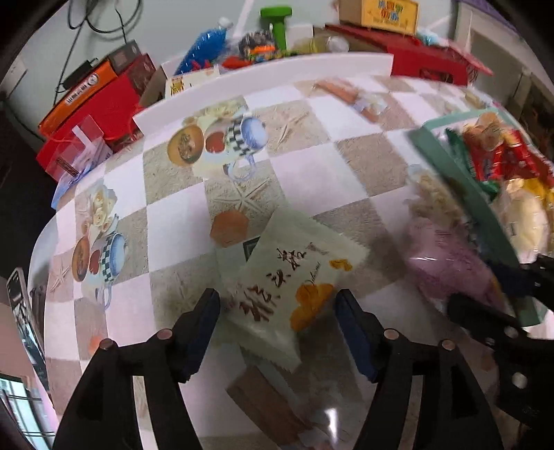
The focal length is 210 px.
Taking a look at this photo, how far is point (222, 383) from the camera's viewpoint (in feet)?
0.364

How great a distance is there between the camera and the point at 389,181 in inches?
6.21

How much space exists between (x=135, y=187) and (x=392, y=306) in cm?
24.6

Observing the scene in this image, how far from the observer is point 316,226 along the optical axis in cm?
13.6

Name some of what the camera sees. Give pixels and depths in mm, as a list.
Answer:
- pale packet [294,283]: 115 mm

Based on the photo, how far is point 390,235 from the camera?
0.456 ft

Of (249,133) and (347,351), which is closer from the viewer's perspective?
(347,351)

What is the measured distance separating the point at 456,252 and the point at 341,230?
81 millimetres

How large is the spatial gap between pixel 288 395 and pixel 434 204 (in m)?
0.183

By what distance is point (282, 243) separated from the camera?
0.434 feet

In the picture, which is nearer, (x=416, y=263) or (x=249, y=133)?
(x=416, y=263)

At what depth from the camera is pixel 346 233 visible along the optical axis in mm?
144

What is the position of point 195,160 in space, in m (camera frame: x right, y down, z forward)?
(-0.076, -0.073, 0.181)

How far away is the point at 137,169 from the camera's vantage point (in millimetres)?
181

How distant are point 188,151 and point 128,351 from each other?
0.591ft

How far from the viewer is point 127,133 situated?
302 millimetres

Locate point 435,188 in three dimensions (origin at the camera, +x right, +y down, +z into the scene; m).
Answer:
(0.144, -0.045, 0.150)
